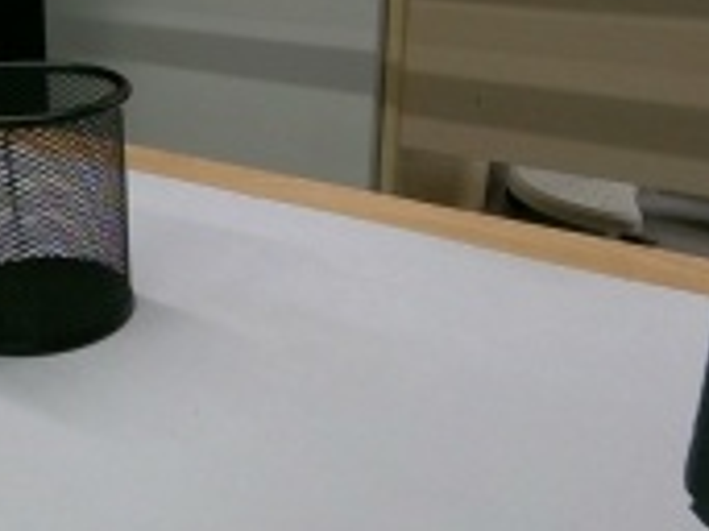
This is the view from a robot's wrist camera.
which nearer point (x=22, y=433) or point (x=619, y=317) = Point (x=22, y=433).
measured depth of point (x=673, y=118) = 56.1 inches.
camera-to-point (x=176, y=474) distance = 11.0 inches.
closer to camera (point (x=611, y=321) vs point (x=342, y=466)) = Point (x=342, y=466).
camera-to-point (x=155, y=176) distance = 21.4 inches.
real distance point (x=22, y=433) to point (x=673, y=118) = 51.1 inches.
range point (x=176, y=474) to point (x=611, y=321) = 8.0 inches.
